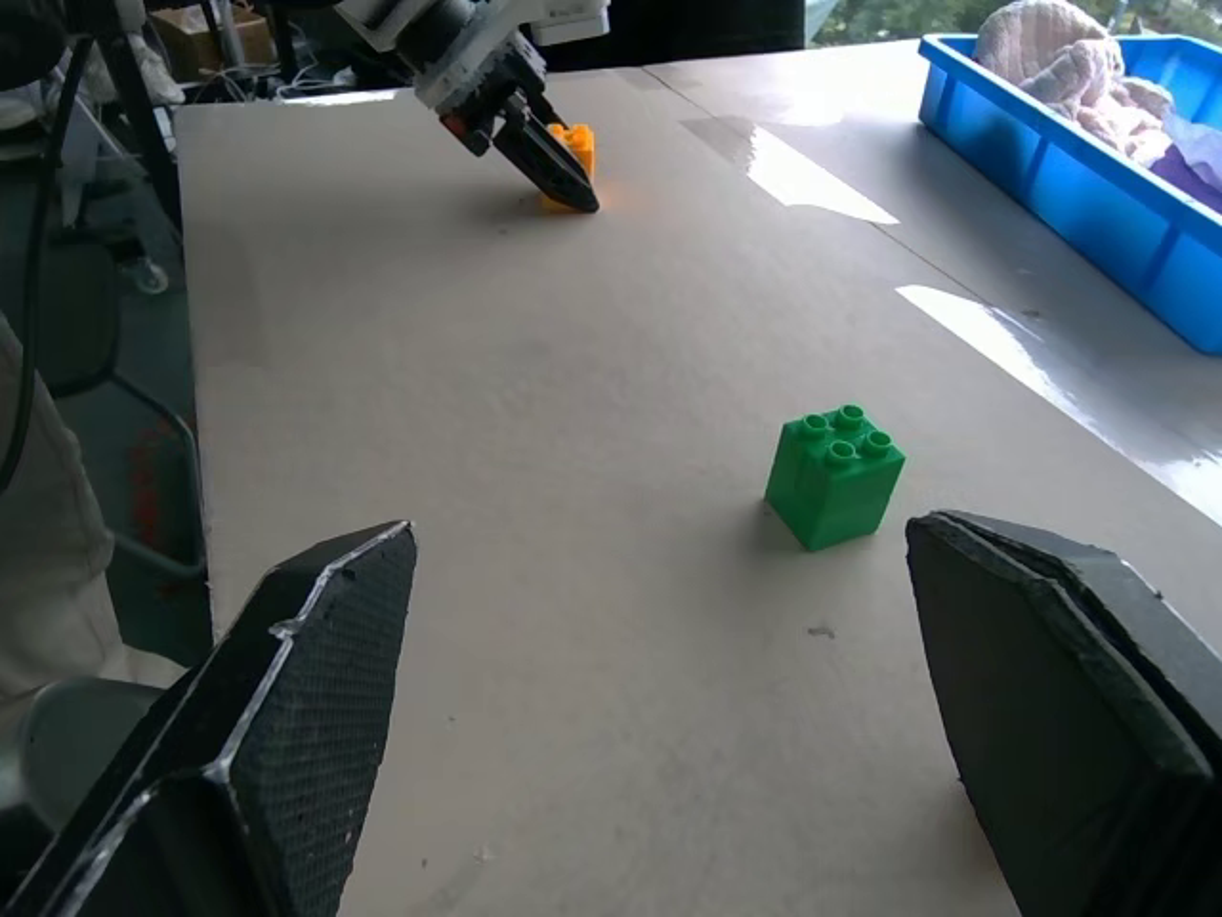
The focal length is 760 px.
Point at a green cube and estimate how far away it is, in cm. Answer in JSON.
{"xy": [837, 467], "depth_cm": 24.4}
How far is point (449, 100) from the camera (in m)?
0.388
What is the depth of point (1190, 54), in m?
0.570
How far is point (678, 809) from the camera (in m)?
0.197
